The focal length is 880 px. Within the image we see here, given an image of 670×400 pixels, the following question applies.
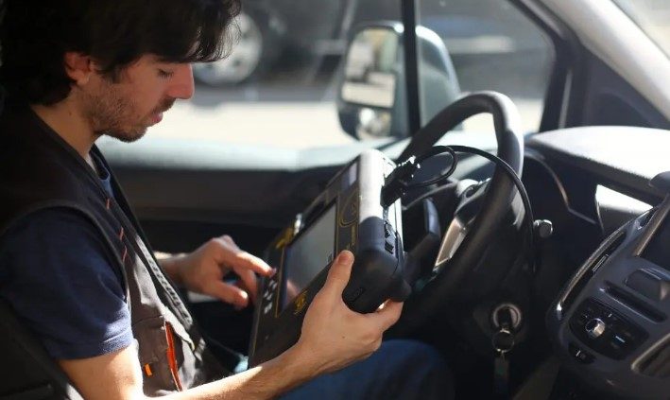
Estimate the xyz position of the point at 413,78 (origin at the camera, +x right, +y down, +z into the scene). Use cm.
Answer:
(21, -32, 235)

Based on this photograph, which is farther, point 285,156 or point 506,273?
point 285,156

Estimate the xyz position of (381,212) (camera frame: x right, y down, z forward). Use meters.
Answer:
(0.07, 0.02, 1.41)

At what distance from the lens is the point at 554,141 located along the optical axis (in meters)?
1.70

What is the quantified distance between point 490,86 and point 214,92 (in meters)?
2.74

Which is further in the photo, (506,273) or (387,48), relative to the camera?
(387,48)

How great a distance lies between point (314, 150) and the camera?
8.03 ft

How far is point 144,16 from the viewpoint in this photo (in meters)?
1.30

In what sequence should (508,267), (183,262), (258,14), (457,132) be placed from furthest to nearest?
(258,14)
(457,132)
(183,262)
(508,267)

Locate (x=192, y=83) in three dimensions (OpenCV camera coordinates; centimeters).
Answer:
(-23, -19, 143)

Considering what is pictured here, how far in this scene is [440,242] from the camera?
1.50m

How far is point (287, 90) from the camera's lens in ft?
20.0

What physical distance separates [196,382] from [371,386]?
31 centimetres

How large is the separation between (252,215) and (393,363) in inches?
36.6

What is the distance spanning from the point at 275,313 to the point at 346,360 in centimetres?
21

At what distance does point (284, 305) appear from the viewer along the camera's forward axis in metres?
1.47

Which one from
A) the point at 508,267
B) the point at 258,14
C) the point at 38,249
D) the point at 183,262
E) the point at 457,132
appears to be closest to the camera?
the point at 38,249

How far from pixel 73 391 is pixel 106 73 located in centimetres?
47

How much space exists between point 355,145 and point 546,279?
39.9 inches

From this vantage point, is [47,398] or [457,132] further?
[457,132]

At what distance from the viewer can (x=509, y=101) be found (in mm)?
1607

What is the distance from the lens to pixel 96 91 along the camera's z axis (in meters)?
1.33

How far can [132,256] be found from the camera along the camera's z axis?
4.60 ft
